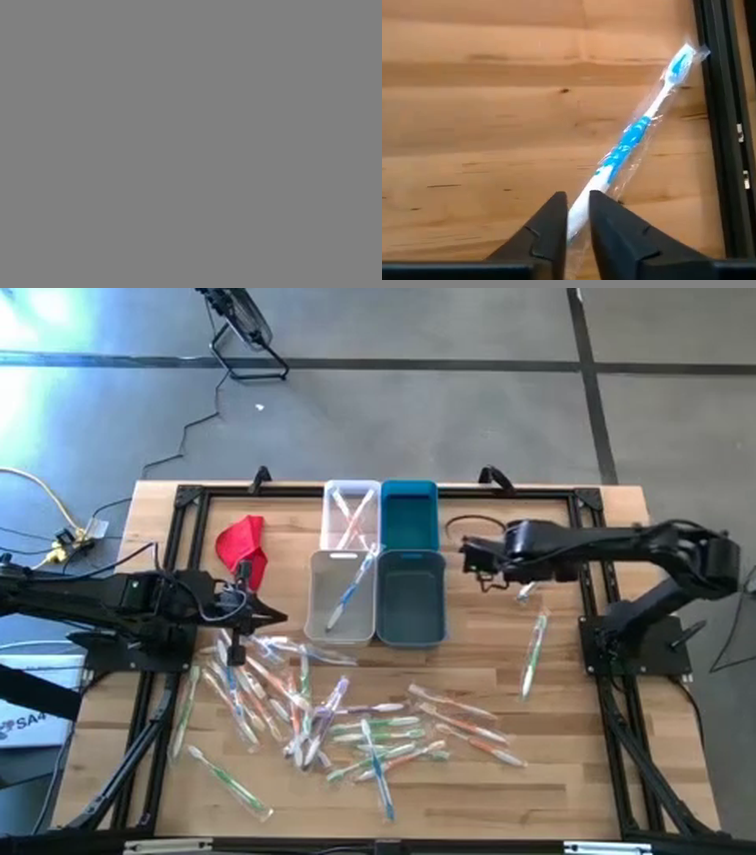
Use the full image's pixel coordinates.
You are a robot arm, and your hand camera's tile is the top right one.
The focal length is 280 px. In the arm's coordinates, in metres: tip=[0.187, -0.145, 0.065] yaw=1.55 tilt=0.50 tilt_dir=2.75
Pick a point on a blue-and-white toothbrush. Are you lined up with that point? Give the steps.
Blue-and-white toothbrush: at (631, 138)
Spot straight below the gripper: (546, 191)
Offset right in the image ≈ 0.066 m
Offset up in the image ≈ 0.040 m
Image right, in the arm's axes = (cos(yaw), sin(yaw)) = (cos(1.55), sin(1.55)) = (0.021, 1.000)
Image up, in the arm's axes = (-sin(yaw), cos(yaw)) = (-1.000, 0.021)
Move = offset right · image right + offset up · image up = 0.066 · (0.021, 1.000) + 0.040 · (-1.000, 0.021) = (-0.039, 0.067) m
Target = tip + move = (0.187, -0.145) + (-0.039, 0.067) = (0.148, -0.078) m
Distance to move = √((-0.039)² + 0.067²) = 0.078 m
Lined up (within 0.02 m)? 0.078 ≥ 0.02, so no
